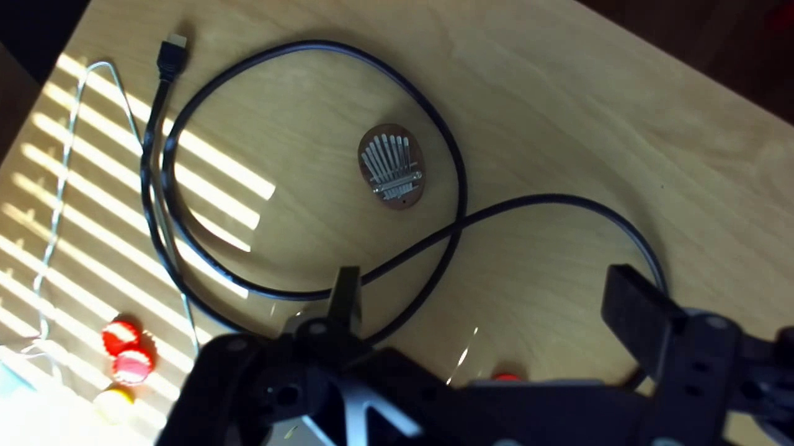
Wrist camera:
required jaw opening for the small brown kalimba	5.1 centimeters
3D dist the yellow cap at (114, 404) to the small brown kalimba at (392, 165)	32.1 centimeters
